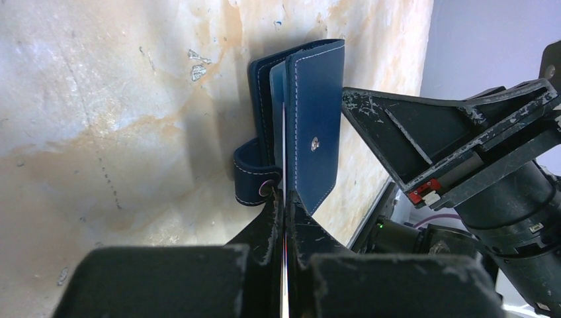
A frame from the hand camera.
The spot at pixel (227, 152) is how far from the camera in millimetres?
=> approx. 142 mm
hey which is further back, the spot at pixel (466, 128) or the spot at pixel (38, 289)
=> the spot at pixel (466, 128)
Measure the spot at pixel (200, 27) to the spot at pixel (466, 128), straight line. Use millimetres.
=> approx. 168 mm
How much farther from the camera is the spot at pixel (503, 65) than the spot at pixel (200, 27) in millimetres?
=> approx. 349 mm
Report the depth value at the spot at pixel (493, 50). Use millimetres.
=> approx. 458 mm
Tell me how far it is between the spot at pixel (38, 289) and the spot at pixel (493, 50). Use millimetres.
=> approx. 597 mm
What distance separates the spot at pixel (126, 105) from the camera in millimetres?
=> approx. 96 mm
